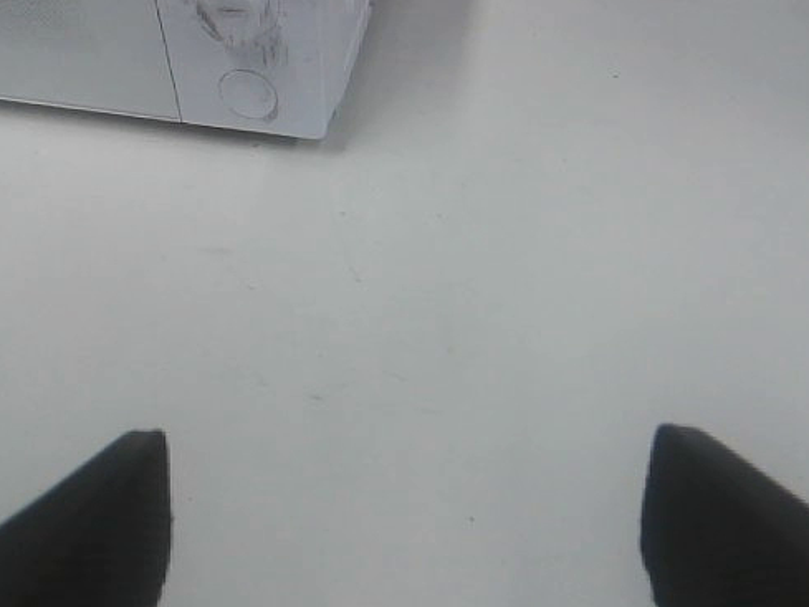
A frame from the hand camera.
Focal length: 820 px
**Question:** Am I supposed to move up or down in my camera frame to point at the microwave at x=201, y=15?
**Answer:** up

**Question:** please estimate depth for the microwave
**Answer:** 446 mm

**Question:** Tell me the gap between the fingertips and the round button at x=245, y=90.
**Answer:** 417 mm

